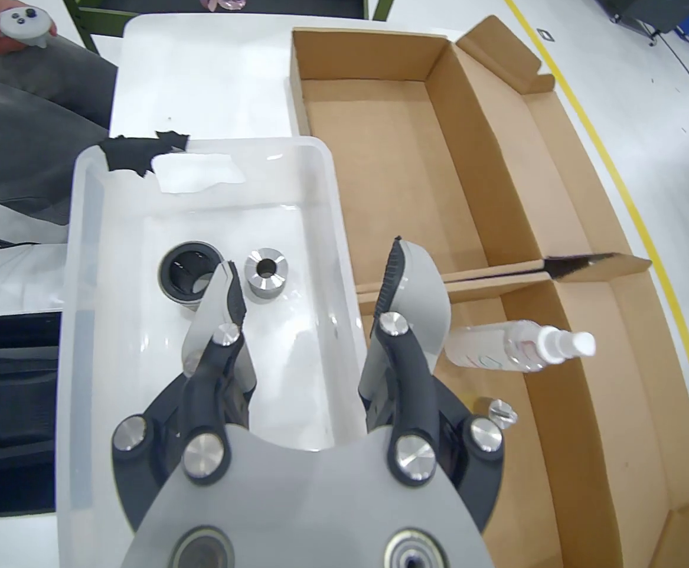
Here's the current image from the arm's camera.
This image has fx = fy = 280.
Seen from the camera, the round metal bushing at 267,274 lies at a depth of 0.258 meters.
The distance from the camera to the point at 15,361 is 0.459 meters.
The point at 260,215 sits 0.305 meters from the camera.
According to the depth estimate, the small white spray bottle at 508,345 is 0.229 meters from the camera.
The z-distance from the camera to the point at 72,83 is 0.377 meters.
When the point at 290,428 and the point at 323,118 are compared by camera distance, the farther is the point at 323,118.
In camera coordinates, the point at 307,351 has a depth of 0.286 meters.
